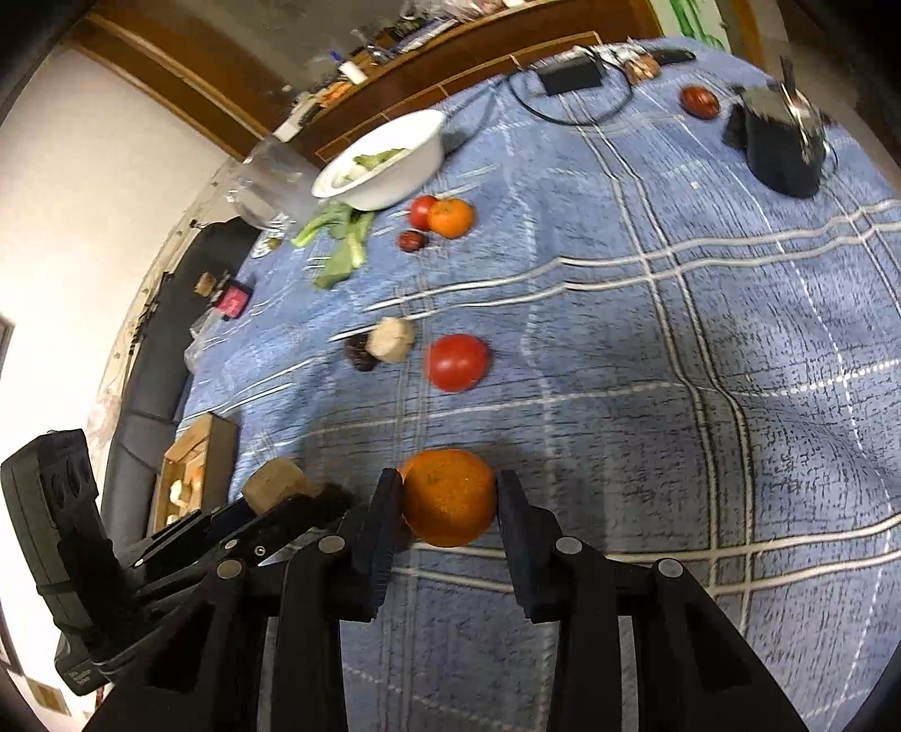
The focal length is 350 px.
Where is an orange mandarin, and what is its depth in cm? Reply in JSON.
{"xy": [447, 495], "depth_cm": 11.2}
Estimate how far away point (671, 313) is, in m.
0.13
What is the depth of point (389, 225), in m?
0.30
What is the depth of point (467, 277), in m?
0.21
